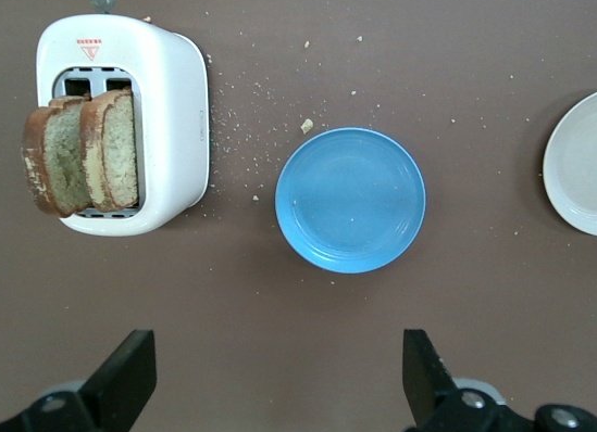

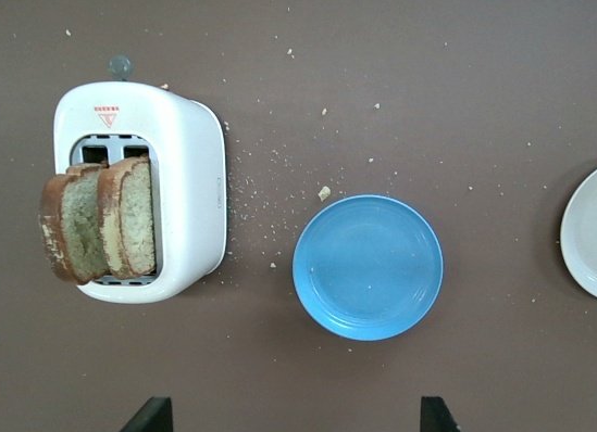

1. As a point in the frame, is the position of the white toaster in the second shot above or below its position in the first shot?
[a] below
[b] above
[a] below
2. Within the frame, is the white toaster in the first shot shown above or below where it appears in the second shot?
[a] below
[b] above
[b] above
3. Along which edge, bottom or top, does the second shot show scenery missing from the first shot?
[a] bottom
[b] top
[b] top
